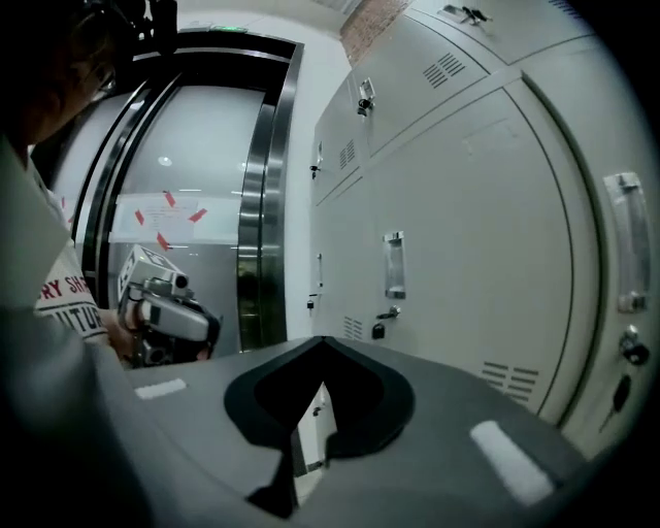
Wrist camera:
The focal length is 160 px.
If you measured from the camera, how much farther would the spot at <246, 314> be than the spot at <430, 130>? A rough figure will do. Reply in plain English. With the spot at <430, 130> set to zero depth, the spot at <246, 314> sits at 47 centimetres.
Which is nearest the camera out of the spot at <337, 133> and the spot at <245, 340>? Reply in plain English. Between the spot at <337, 133> and the spot at <245, 340>, the one more in the foreground is the spot at <337, 133>.
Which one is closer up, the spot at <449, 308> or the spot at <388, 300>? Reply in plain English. The spot at <449, 308> and the spot at <388, 300> differ in depth, and the closer of them is the spot at <449, 308>.
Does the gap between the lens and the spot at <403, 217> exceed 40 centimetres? No.
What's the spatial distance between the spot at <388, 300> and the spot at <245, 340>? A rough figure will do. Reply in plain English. Between the spot at <388, 300> and the spot at <245, 340>, the distance is 67 centimetres.
